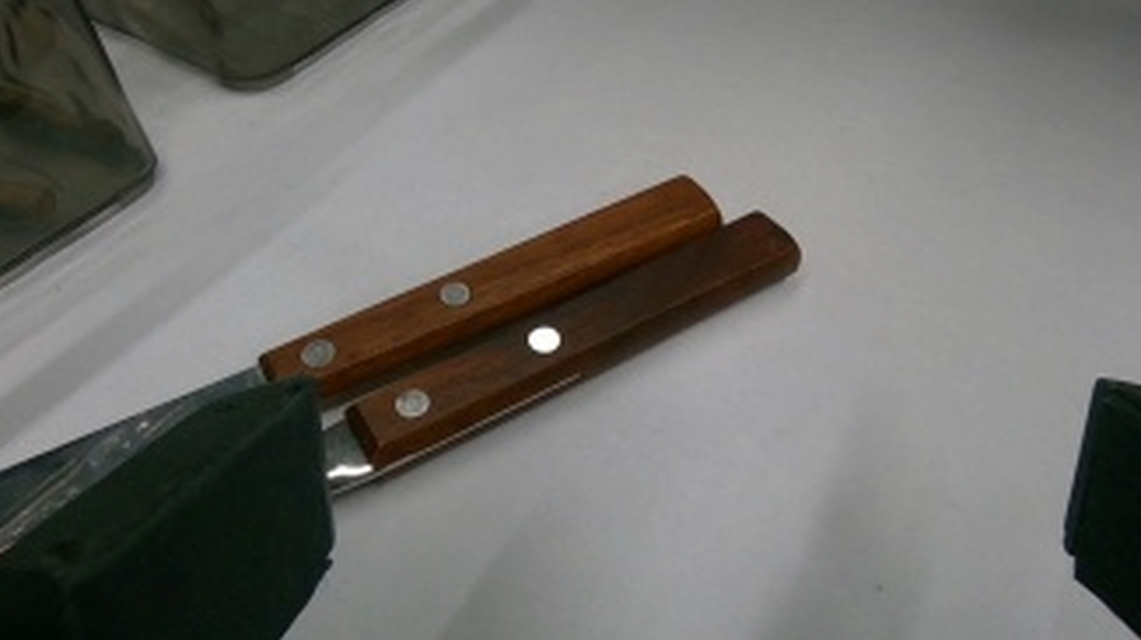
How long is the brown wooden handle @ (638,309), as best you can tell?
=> 3.8 inches
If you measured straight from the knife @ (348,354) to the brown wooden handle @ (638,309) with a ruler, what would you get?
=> 2.2 inches
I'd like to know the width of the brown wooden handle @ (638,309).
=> 0.6 inches
